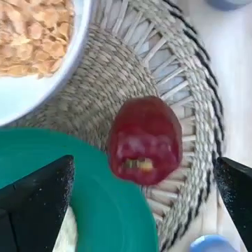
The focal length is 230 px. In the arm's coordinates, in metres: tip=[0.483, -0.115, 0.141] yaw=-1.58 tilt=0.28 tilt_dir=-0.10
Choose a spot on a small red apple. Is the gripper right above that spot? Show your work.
Small red apple: pixel (145, 140)
Going straight down, the gripper lands at: (138, 146)
Error right in the picture ≈ 0.005 m
Error up in the picture ≈ 0.004 m
Picture right, in the arm's axes = (cos(yaw), sin(yaw)) = (cos(-1.58), sin(-1.58)) = (-0.009, -1.000)
Picture up, in the arm's axes = (-sin(yaw), cos(yaw)) = (1.000, -0.009)
Move = error right * picture right + error up * picture up = 0.005 * (-0.009, -1.000) + 0.004 * (1.000, -0.009) = (0.004, -0.005) m
Goal = tip + move = (0.483, -0.115) + (0.004, -0.005) = (0.487, -0.120) m
Distance to move = sqrt(0.004^2 + (-0.005)^2) = 0.006 m
Lined up (within 0.02 m)? 0.006 < 0.02, so yes
